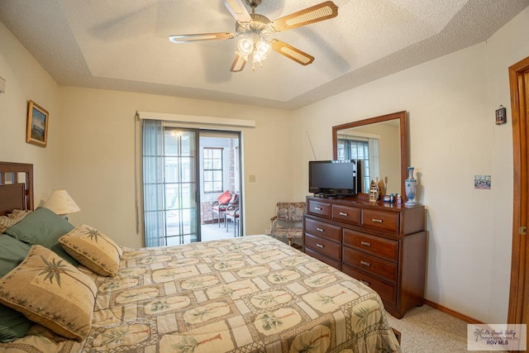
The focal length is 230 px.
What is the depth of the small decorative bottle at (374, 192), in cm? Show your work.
Edges: (374, 180), (372, 202)
Physical span ≈ 25.7 cm
Span in the image = √((374 − 372)² + (202 − 180)²) = 22 px
Depth = focal length × physical span ÷ span in the image = 230 × 25.7 ÷ 22 = 268.7 cm
